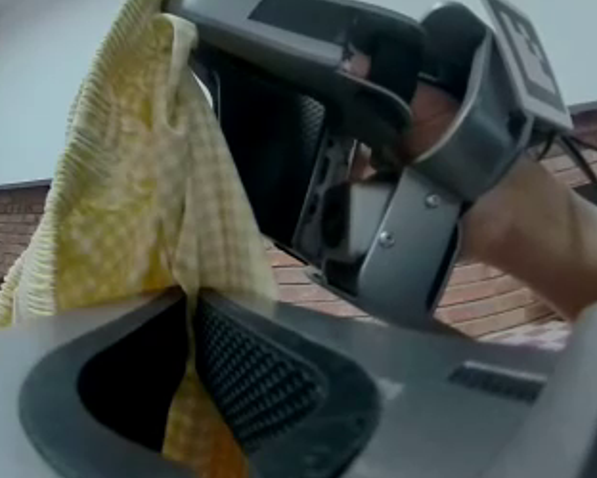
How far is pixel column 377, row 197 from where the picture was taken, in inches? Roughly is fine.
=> 5 in
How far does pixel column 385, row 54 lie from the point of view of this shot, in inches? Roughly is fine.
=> 4 in
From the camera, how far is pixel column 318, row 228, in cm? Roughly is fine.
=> 16 cm
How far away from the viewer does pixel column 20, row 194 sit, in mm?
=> 1108 mm
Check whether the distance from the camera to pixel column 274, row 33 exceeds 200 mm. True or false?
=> False
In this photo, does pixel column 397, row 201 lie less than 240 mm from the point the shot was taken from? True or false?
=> True
